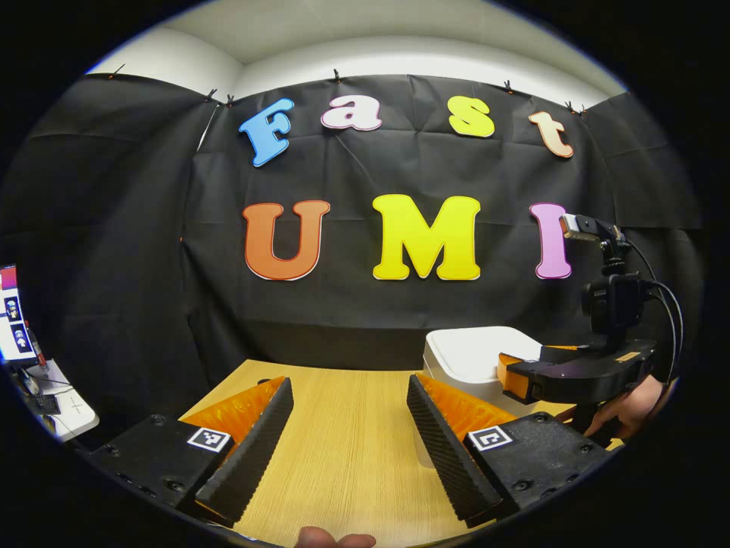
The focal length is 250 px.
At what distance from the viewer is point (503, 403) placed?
241mm

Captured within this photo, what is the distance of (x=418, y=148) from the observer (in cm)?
69.3

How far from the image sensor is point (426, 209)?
2.351 ft

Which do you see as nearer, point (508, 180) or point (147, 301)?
point (147, 301)

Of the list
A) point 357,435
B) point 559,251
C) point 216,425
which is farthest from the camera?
point 559,251

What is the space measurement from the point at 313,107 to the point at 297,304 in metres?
0.803

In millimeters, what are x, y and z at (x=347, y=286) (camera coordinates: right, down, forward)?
(-54, 43, 734)

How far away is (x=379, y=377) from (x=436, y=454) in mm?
692

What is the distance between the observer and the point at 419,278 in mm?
721

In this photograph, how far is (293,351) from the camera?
29.38 inches

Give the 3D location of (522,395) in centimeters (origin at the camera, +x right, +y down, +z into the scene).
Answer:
(15.7, 13.3, 17.3)

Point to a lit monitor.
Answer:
(6, 311)

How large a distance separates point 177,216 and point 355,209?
2.048 feet

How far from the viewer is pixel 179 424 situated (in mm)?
57

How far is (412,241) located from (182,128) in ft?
3.211

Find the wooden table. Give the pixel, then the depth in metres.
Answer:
(341,448), 0.393 metres

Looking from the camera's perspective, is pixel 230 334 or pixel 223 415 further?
pixel 230 334

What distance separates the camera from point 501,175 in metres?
0.681

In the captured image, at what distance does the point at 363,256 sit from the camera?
73.1 centimetres

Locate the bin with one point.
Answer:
(468, 355)
